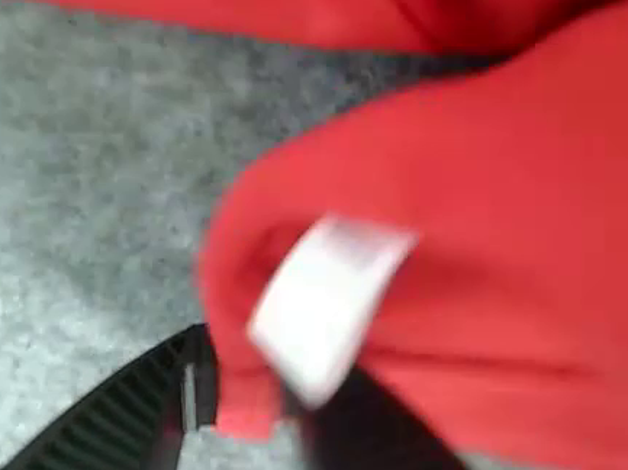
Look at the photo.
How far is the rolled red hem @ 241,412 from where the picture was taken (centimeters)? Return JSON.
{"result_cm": 11.2}
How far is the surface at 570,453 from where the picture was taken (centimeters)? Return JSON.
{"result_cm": 13.6}
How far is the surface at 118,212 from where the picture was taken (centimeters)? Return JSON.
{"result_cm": 10.6}
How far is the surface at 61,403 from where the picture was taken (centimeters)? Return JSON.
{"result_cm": 12.1}
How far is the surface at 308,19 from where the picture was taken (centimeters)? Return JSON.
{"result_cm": 9.6}
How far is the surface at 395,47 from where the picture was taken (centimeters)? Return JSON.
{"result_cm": 10.0}
